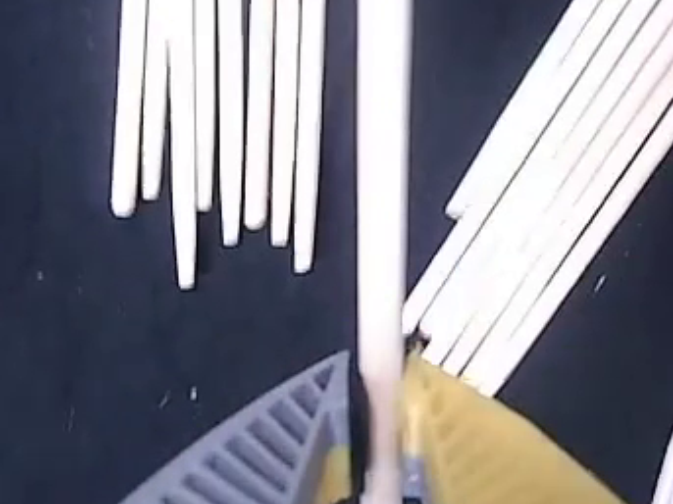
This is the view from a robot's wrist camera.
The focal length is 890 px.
**Question:** Where along the depth axis is the spot at pixel [632, 314], counting from the camera? Answer in centimetres. Just the number.
**Answer:** 22.9

**Question:** dist the spot at pixel [609, 116] to the spot at pixel [624, 126]? Answer in centimetres. Just the number.
**Answer:** 0.5

**Question:** For this image, is the spot at pixel [228, 257] less than 10 centimetres away from the camera? (yes/no)
**Answer:** no

